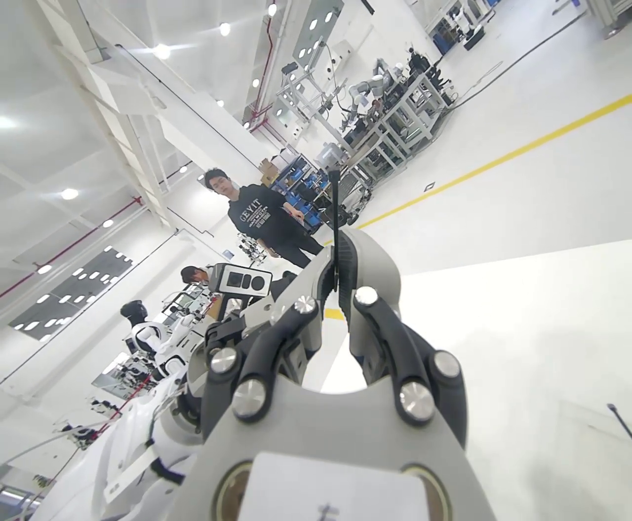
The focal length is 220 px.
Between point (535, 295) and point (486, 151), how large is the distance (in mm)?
2282

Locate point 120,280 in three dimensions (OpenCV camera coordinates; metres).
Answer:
(-6.407, 1.108, 6.576)

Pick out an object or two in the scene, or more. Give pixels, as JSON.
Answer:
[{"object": "zip tie", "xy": [335, 216]}]

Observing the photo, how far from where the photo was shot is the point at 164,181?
23.569 feet

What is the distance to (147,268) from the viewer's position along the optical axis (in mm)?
6911

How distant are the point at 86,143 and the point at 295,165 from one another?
5276mm

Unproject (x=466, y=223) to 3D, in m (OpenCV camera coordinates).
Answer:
(0.982, -0.150, 1.640)

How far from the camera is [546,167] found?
1.410m

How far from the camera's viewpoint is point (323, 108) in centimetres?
420.4

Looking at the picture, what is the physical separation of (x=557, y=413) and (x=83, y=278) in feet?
31.589

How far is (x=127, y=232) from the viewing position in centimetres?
699.6

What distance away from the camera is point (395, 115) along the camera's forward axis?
376.4 centimetres

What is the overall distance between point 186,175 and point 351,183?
6.198 metres

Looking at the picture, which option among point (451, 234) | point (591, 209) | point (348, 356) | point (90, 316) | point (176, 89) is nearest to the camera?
point (348, 356)

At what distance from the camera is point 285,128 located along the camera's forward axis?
317.07 inches

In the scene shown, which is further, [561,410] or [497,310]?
[497,310]

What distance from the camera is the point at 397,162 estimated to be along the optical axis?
4010 millimetres

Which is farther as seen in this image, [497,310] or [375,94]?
[375,94]
